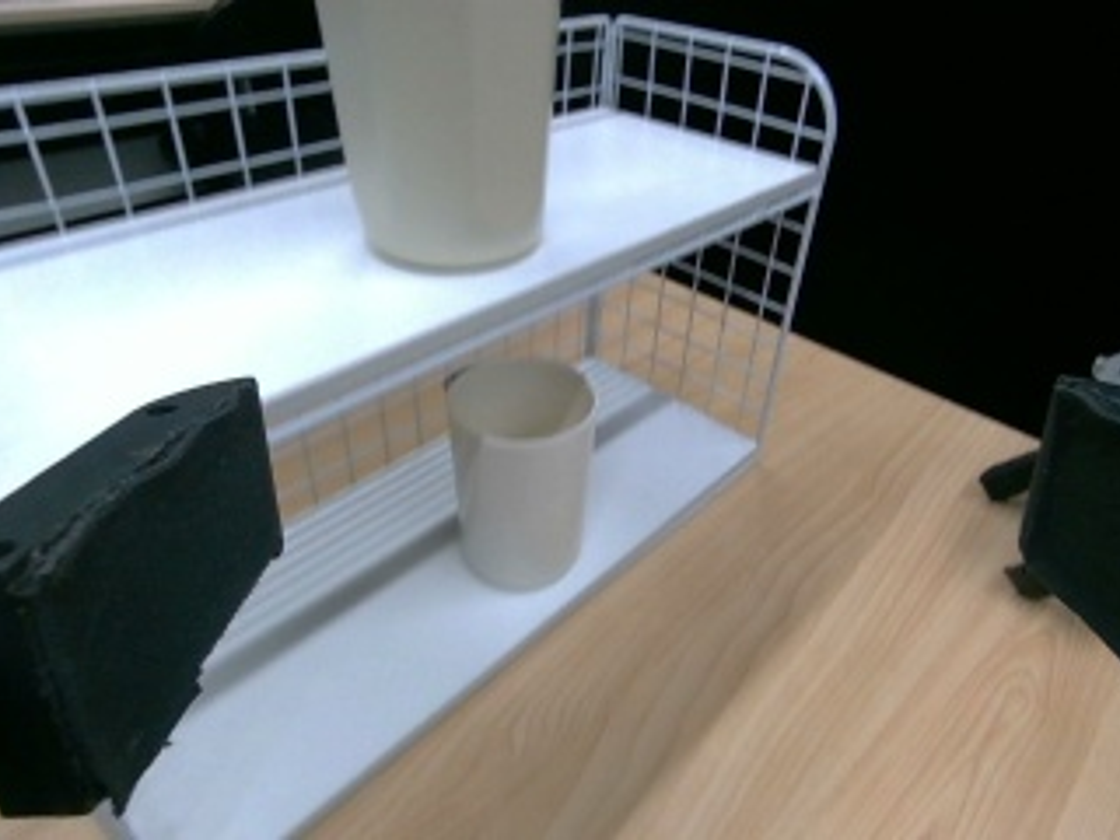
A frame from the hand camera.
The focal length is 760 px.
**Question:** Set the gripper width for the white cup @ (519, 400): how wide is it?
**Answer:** Approximately 6.1 cm

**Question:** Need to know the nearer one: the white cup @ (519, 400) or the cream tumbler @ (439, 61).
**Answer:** The cream tumbler

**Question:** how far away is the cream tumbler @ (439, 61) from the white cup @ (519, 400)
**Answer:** Approximately 18.2 cm

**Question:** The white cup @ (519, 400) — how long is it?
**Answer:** Approximately 11.5 cm

